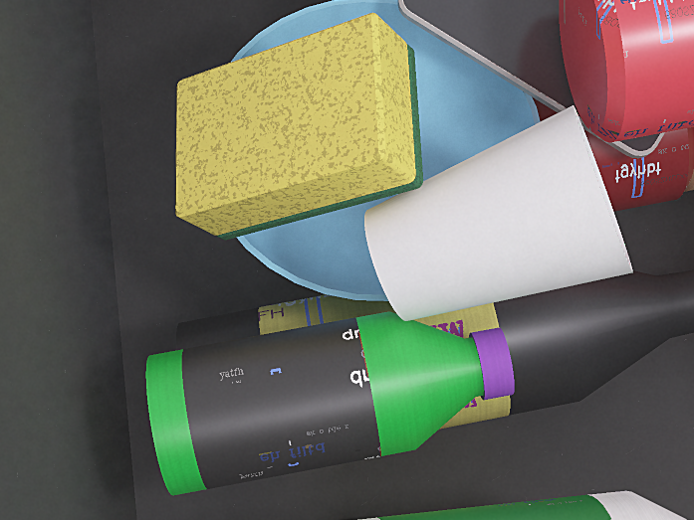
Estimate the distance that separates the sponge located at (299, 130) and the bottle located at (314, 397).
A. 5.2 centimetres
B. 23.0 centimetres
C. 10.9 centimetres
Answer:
C
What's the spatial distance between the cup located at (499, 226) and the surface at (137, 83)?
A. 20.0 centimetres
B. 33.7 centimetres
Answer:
B
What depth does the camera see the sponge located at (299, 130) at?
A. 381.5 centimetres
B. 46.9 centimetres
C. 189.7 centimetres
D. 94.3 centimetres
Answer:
B
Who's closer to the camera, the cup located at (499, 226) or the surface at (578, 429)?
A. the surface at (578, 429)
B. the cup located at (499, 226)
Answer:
B
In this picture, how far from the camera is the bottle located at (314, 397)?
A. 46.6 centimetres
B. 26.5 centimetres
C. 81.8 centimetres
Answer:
A
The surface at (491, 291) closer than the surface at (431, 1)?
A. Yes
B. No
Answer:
A
